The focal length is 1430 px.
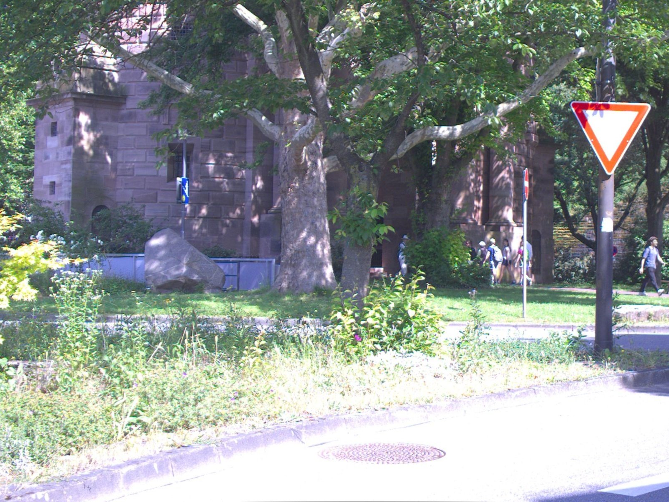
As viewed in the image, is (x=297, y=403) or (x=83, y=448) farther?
(x=297, y=403)

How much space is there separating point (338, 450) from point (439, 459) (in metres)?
0.74

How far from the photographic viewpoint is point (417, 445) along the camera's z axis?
9.94 meters

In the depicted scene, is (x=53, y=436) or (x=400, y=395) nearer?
(x=53, y=436)

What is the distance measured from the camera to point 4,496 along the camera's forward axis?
7.50 m

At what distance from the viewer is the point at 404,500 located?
318 inches

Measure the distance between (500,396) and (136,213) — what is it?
116ft

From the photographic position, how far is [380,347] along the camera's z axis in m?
13.0

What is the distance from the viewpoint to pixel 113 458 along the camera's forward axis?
8391mm

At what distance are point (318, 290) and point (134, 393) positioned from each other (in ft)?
61.9

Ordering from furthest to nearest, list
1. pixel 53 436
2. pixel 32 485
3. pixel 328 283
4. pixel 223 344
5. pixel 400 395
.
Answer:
pixel 328 283 → pixel 223 344 → pixel 400 395 → pixel 53 436 → pixel 32 485

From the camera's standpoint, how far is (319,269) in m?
30.4

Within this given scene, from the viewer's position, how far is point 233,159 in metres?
51.1

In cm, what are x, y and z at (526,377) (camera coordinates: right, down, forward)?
(173, 114, 1293)

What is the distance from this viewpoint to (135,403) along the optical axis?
9.45m

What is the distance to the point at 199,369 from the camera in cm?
1230

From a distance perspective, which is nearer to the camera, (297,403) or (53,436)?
(53,436)

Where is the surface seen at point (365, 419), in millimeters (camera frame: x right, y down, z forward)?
(224, 1207, 10327)

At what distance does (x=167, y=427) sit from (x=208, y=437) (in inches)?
10.9

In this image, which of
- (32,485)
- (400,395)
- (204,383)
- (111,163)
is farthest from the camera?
(111,163)

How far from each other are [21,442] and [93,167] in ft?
141

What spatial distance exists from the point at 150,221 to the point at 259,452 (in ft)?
122

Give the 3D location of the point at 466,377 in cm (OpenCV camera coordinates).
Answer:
(118, 112, 1279)
